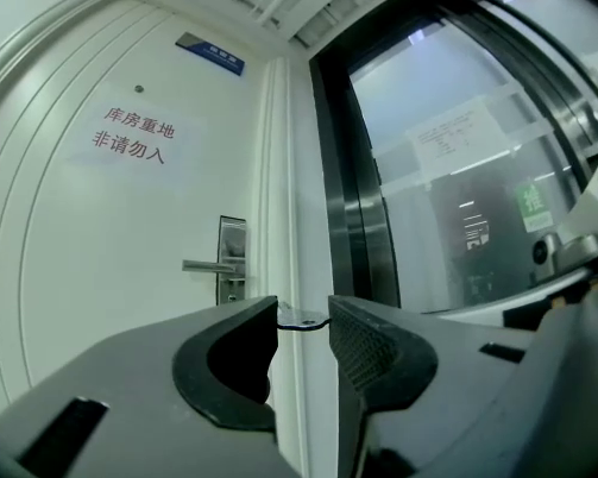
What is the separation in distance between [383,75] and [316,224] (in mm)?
843

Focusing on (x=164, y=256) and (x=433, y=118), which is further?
(x=433, y=118)

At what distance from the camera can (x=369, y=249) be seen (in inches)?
26.14

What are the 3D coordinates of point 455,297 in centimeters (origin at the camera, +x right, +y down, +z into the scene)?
(47.6, 19.6, 44.4)

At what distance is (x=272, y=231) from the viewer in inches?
18.86

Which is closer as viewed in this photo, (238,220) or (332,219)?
(238,220)

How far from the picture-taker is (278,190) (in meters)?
0.509

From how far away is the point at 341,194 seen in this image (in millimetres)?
644

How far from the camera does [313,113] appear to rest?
75.5cm

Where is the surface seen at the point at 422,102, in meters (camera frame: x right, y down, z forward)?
(0.506, -0.530, 0.508)

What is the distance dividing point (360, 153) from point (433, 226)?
430 millimetres

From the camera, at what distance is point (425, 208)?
0.529m

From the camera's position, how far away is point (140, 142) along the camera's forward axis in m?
0.298

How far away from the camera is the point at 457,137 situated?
429 mm

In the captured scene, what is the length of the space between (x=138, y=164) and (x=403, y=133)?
870 mm

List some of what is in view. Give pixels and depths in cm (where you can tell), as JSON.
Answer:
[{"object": "lever handle", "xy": [203, 265], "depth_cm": 32.9}, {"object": "key", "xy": [299, 325]}, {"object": "glass wall", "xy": [463, 208]}, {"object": "lock plate", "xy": [233, 258], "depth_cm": 43.0}, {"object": "door", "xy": [95, 291]}]

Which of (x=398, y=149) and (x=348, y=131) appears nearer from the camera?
(x=398, y=149)

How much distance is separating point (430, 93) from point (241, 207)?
0.847m
